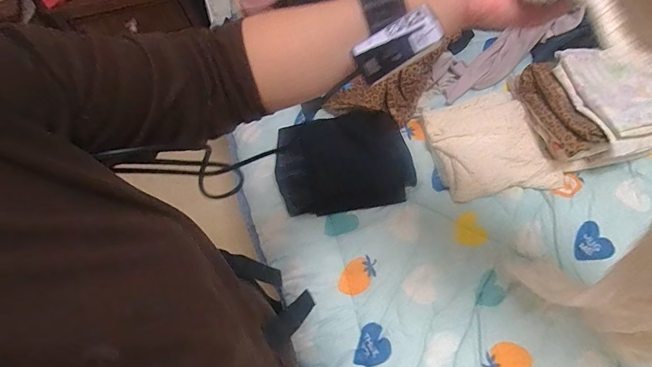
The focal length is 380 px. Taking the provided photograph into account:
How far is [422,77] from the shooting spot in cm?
91.5

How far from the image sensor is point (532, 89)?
87.4cm

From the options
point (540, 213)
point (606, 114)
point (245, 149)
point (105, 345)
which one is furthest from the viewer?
point (245, 149)

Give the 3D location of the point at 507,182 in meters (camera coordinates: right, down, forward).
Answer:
(0.436, -0.002, 0.877)

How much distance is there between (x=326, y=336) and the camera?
81.4cm

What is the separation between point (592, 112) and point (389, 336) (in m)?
0.639

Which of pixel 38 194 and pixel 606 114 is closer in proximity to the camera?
pixel 38 194

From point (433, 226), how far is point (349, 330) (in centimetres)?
29.9

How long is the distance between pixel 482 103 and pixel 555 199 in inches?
11.47

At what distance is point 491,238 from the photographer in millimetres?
855

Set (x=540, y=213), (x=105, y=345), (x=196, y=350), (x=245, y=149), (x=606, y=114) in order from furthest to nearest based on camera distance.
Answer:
(x=245, y=149) → (x=540, y=213) → (x=606, y=114) → (x=196, y=350) → (x=105, y=345)

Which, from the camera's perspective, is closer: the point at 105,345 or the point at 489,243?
the point at 105,345

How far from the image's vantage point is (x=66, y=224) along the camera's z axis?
0.689 feet

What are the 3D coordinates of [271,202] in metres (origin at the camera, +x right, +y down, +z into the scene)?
(-0.131, 0.044, 0.945)

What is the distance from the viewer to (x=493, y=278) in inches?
32.18

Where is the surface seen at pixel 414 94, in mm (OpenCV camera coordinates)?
(226, -224, 927)

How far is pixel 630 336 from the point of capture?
63.5cm

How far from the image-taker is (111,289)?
21.4cm

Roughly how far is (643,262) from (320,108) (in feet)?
2.306

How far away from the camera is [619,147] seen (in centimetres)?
75.2

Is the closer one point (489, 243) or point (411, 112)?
point (489, 243)

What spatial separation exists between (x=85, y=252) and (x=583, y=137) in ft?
2.908

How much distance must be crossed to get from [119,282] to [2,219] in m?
0.063
